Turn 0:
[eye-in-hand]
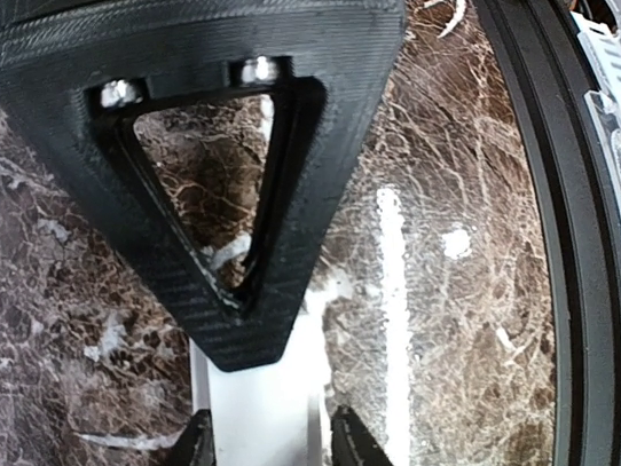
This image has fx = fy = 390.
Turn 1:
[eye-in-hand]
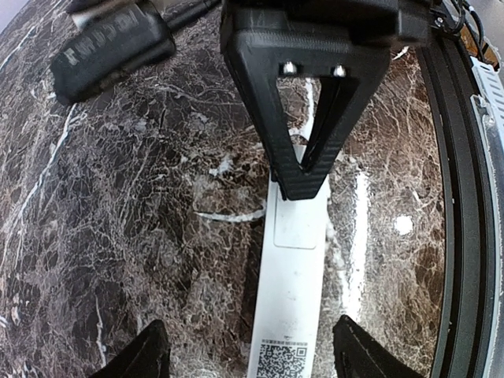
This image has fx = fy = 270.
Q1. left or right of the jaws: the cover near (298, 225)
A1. The cover near (298, 225)? right.

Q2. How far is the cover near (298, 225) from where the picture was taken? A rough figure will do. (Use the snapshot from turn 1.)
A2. I'd say 15 cm.

